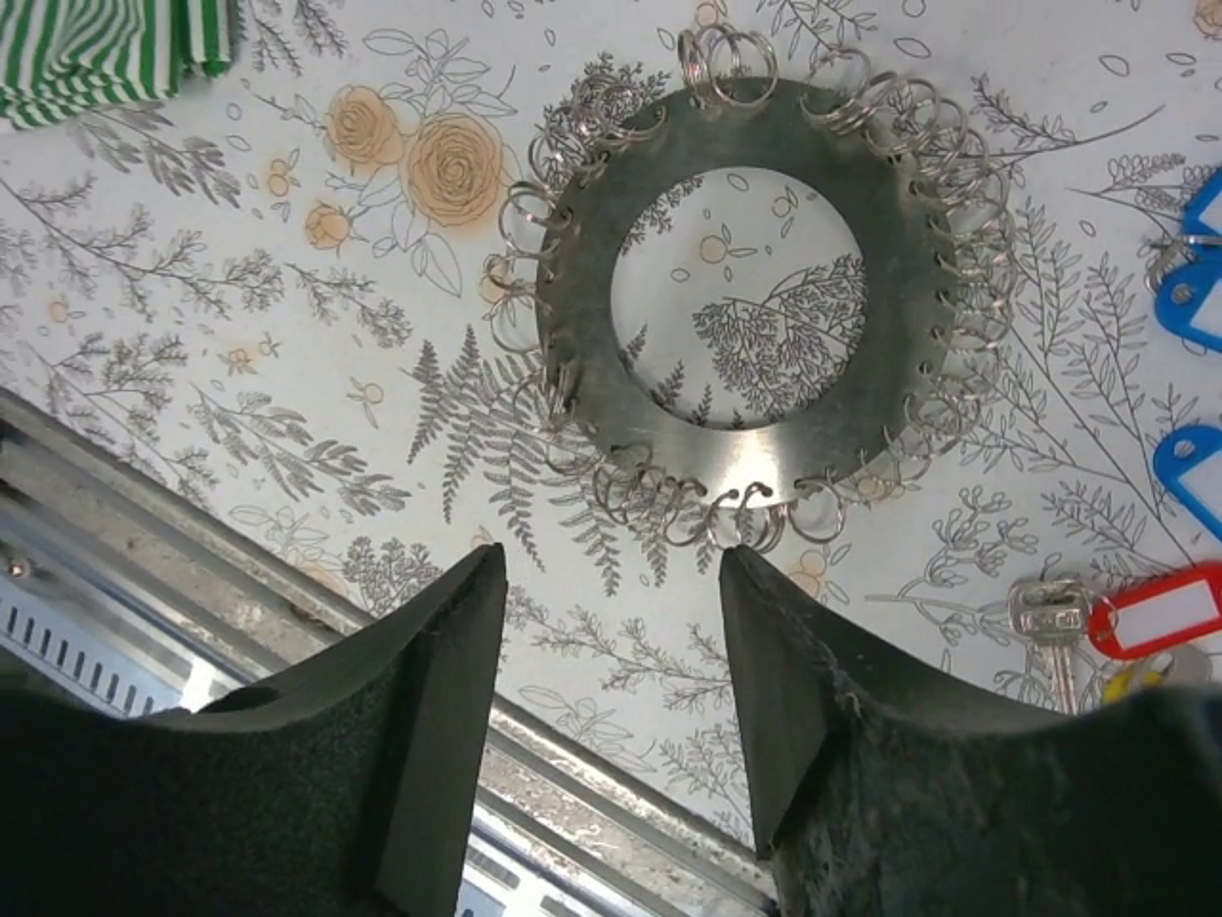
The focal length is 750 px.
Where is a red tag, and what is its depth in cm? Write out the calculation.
Position in the image: (1156, 616)
Edge pixels: (1149, 583), (1171, 646)
Size in pixels = sqrt((1171 - 1149)^2 + (646 - 583)^2) = 67 px
True size ≈ 2.2 cm
Depth = focal length * true size / size in pixels = 750 * 2.2 / 67 = 24.6 cm
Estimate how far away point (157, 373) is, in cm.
32.2
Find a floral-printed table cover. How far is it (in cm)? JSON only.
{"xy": [249, 295], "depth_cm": 30.1}
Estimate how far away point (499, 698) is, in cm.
31.3
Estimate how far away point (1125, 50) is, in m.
0.210
